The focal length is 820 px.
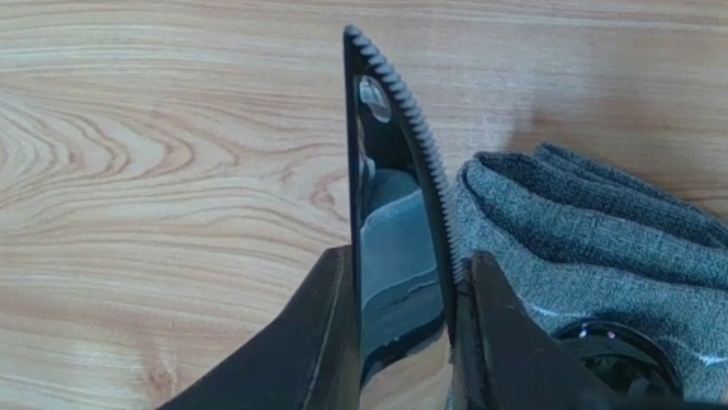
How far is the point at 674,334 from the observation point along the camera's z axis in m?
0.212

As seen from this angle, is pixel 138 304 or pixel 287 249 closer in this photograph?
pixel 287 249

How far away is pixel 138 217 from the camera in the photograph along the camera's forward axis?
315 mm

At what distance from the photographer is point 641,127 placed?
23.3 cm

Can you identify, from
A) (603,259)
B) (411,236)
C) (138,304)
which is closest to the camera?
(411,236)

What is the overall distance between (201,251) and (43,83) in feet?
0.298

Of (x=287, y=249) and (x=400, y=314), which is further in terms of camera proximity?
(x=287, y=249)

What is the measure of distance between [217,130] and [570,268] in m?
0.142

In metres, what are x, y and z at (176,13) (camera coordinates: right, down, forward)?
(-0.065, -0.067, 0.287)

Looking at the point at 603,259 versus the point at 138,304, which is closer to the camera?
the point at 603,259

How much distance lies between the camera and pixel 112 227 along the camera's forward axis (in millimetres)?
321

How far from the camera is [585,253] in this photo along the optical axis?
209 millimetres

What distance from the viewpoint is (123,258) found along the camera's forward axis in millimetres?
323

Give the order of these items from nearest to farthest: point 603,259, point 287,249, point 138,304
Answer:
1. point 603,259
2. point 287,249
3. point 138,304

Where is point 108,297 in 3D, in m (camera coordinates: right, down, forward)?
(-0.101, 0.037, 0.331)

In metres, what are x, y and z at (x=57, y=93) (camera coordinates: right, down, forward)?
(-0.117, -0.043, 0.317)

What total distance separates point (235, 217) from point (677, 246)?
0.513 feet

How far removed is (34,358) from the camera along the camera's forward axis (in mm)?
356

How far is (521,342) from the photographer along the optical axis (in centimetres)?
9.9

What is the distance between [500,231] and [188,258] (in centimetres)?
14.4

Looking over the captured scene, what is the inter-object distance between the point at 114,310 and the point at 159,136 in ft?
0.253

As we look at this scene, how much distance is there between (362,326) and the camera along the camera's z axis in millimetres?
124

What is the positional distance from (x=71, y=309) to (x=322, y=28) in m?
0.163
